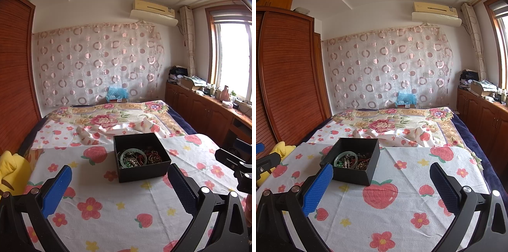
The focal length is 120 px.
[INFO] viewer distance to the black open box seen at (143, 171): 25.4 cm
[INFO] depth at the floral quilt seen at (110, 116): 120.7 cm
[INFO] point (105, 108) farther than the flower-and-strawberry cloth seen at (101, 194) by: 111.2 cm
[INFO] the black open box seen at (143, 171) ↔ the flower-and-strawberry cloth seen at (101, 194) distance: 11.0 cm
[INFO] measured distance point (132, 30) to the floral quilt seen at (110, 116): 158.2 cm
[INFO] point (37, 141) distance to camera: 64.6 cm
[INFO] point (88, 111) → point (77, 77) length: 89.5 cm
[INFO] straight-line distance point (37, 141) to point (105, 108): 84.6 cm
